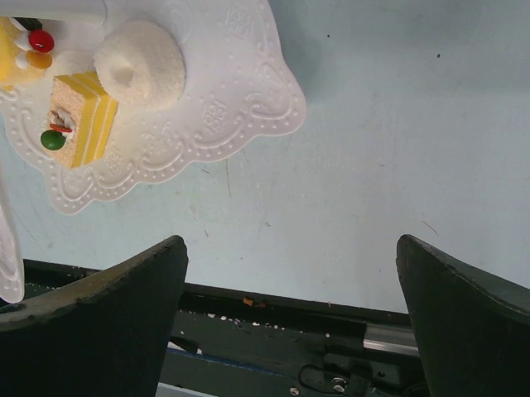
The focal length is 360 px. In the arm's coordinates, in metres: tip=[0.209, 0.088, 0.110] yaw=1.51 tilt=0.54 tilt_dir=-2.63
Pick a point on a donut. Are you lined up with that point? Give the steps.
Donut: at (137, 58)
Where the gripper would land: (340, 160)
Gap right in the image ≈ -0.121 m
Gap up in the image ≈ 0.067 m
Image right, in the arm's axes = (cos(yaw), sin(yaw)) = (cos(1.51), sin(1.51)) = (0.061, 0.998)
Image up, in the arm's axes = (-sin(yaw), cos(yaw)) = (-0.998, 0.061)
Move = gap right × image right + gap up × image up = -0.121 × (0.061, 0.998) + 0.067 × (-0.998, 0.061) = (-0.074, -0.117) m
Goal = tip + move = (0.209, 0.088) + (-0.074, -0.117) = (0.135, -0.029) m
Length of the move = √((-0.074)² + (-0.117)²) = 0.138 m
Lined up (within 0.02 m)? 0.138 ≥ 0.02, so no
